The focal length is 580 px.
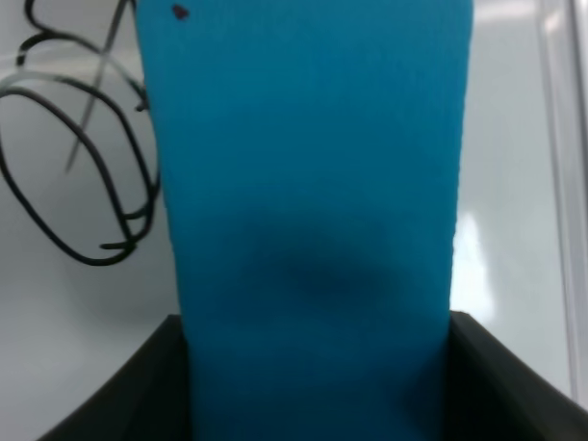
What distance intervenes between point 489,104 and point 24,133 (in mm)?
135

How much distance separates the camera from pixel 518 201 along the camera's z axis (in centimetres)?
18.0

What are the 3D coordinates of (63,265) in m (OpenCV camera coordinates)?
(-0.067, 0.013, 0.170)

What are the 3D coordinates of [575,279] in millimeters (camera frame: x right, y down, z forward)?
(91, 19, 188)

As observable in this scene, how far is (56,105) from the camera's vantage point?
0.539ft

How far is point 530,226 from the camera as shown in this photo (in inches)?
7.15

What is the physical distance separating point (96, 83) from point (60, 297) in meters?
0.063

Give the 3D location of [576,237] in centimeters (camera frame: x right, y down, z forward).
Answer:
(9.0, 0.5, 18.6)

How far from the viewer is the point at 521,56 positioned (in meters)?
0.175

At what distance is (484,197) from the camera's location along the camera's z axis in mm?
178

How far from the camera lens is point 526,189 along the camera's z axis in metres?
0.180

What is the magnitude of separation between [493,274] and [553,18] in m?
0.078

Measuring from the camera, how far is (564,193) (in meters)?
0.182

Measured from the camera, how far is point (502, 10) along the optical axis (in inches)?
6.85

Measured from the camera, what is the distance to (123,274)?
172mm

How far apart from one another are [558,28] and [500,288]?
80 millimetres

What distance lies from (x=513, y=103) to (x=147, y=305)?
0.411 feet

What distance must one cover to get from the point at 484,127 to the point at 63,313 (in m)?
0.137
